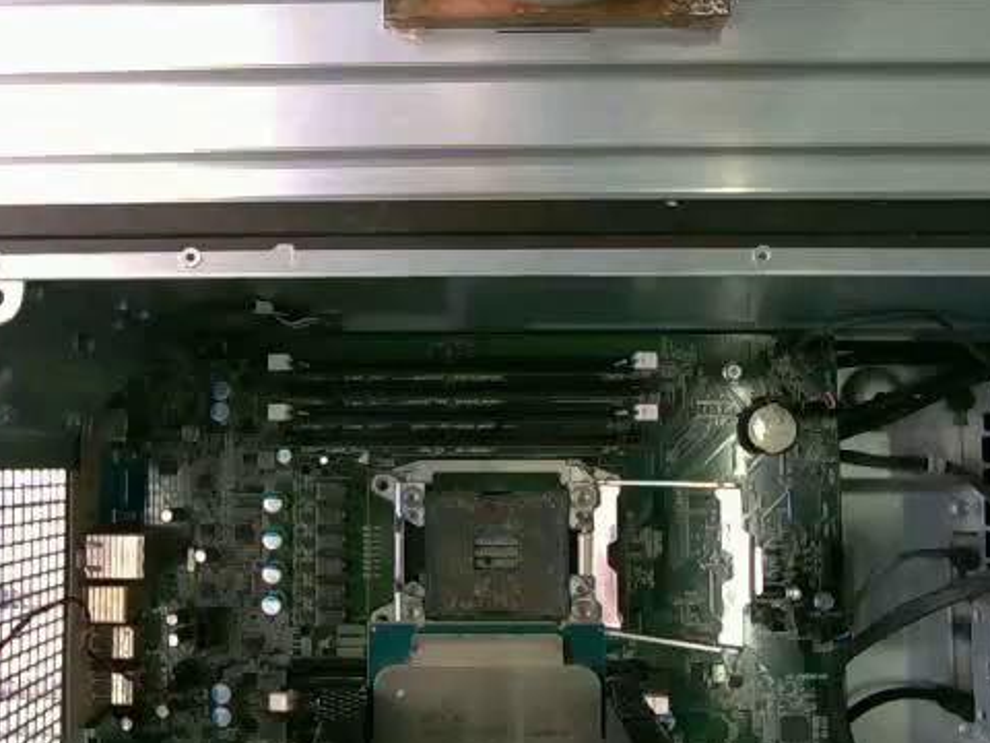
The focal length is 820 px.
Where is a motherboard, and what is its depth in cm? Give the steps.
Position in the image: (250, 535)
Endpoints: (83, 558), (840, 568)
Size in pixels = √((840 - 83)² + (568 - 558)²) = 757 px
Actual size ≈ 30.2 cm
Distance from the camera = focal length × actual size / size in pixels = 820 × 30.2 / 757 = 32.7 cm
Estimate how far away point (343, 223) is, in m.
0.197
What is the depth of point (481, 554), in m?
0.336
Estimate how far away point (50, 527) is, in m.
0.296
